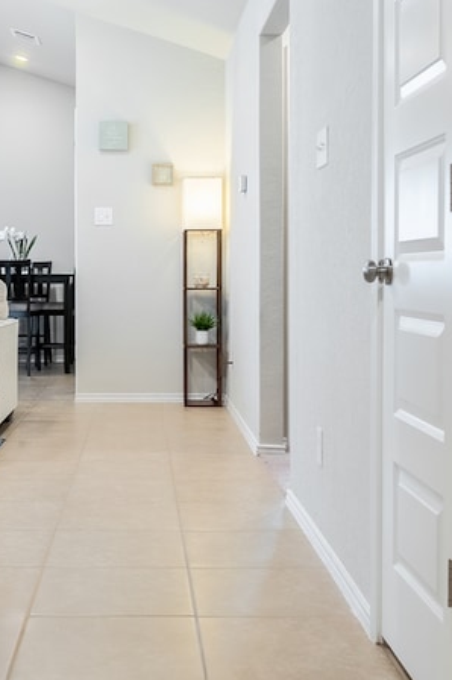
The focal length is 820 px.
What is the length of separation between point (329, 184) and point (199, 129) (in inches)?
135

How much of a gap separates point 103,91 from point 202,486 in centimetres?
334

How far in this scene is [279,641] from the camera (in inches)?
81.8

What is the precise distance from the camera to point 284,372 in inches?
170

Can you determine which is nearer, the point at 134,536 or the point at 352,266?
the point at 352,266

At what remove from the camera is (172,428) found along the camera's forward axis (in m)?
4.89

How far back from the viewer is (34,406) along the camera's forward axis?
5.64 metres

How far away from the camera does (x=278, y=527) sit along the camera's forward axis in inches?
118

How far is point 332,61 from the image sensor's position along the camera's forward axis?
250 centimetres

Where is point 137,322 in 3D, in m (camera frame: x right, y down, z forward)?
(-0.64, -0.13, 5.87)

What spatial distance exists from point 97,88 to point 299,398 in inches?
138

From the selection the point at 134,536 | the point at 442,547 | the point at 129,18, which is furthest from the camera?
the point at 129,18

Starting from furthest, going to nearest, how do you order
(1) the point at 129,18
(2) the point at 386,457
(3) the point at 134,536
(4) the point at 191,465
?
1. (1) the point at 129,18
2. (4) the point at 191,465
3. (3) the point at 134,536
4. (2) the point at 386,457

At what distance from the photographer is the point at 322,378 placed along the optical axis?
2727mm

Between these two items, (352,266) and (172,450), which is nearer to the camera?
(352,266)

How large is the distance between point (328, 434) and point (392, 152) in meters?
1.02

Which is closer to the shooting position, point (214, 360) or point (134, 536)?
point (134, 536)

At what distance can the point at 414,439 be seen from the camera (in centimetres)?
181

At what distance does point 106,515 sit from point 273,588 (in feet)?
2.87

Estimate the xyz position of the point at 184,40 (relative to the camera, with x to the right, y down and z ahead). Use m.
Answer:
(-0.29, -2.05, 5.52)

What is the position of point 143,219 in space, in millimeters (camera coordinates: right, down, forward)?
(-595, -866, 5824)

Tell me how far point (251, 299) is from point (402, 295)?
2.71 m

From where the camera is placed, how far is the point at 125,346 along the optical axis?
19.3 ft
